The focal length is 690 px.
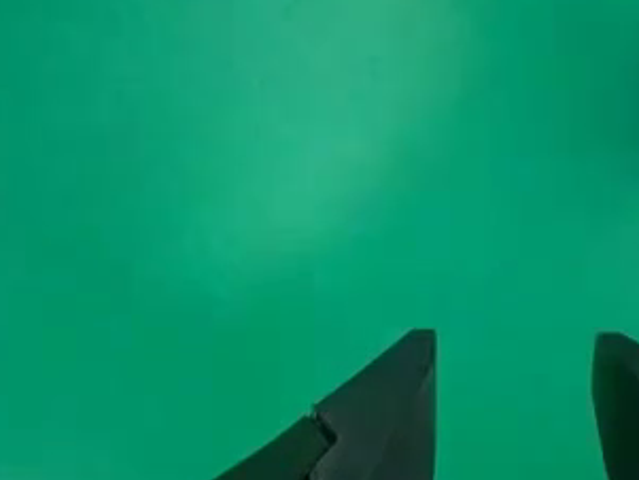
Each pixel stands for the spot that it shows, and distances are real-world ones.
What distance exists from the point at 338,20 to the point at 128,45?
0.08 metres

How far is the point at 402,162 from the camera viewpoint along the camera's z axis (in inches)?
11.53

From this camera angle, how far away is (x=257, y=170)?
0.902 ft

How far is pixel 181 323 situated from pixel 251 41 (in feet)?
0.36

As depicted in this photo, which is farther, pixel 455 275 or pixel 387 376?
pixel 455 275

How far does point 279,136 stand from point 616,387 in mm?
208

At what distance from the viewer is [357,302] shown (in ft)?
0.93

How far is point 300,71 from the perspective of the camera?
28.1 centimetres

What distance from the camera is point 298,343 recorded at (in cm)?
27.7

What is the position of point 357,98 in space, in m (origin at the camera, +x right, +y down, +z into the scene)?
(0.017, -0.059, 0.288)

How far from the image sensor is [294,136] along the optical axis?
280mm

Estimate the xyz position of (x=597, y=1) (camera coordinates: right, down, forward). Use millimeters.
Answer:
(135, -118, 317)

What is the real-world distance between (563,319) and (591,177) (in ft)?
0.23

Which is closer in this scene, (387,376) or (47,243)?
(387,376)

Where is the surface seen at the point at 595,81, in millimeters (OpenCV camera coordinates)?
(134, -78, 317)

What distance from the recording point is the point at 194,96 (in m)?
0.27

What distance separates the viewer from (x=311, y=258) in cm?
28.0

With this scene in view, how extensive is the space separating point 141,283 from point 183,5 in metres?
0.10

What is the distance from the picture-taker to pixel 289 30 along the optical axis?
280 mm

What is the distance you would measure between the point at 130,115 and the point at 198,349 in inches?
3.45

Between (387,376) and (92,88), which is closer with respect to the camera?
(387,376)
